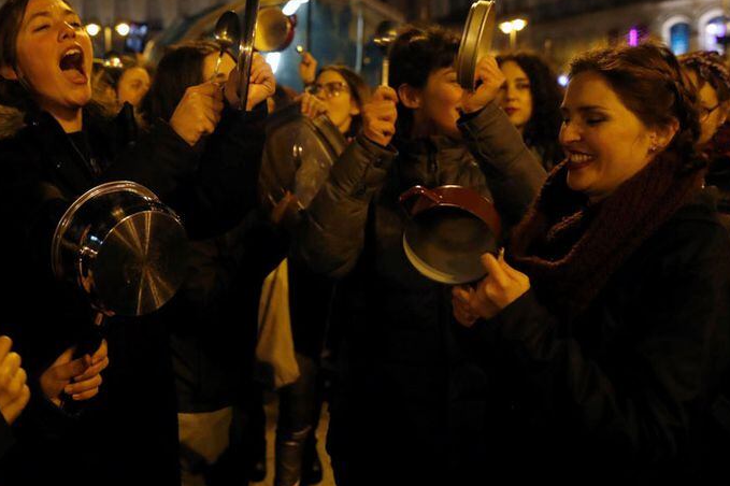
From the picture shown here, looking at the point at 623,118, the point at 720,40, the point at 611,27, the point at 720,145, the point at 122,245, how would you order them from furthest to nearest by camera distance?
1. the point at 611,27
2. the point at 720,40
3. the point at 720,145
4. the point at 623,118
5. the point at 122,245

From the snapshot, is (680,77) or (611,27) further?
(611,27)

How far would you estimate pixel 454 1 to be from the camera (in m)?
63.8

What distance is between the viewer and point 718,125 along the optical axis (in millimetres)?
4118

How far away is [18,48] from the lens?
2792mm

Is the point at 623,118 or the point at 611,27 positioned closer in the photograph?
the point at 623,118

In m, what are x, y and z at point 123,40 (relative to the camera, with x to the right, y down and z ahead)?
(-5.70, -4.78, 21.03)

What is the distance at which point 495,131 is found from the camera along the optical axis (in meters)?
2.88

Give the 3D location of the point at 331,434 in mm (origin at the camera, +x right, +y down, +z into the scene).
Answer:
(-116, 667, 3157)

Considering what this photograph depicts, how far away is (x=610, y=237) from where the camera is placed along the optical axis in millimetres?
2206

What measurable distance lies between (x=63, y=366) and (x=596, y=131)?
1429 millimetres

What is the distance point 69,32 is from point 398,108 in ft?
3.96

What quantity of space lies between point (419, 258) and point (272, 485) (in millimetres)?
3344

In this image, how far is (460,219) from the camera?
2.03 m

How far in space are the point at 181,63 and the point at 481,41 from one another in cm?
175

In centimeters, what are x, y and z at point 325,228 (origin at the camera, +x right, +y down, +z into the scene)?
(-13, -5, 298)

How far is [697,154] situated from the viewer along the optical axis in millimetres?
2301

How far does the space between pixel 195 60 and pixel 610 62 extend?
1.98m

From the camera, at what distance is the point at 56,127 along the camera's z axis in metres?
2.67

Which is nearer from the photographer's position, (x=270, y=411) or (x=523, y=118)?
(x=523, y=118)

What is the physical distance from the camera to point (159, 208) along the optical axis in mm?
1957

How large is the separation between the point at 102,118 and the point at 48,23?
1.29ft

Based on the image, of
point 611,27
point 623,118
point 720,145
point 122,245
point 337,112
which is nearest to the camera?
point 122,245
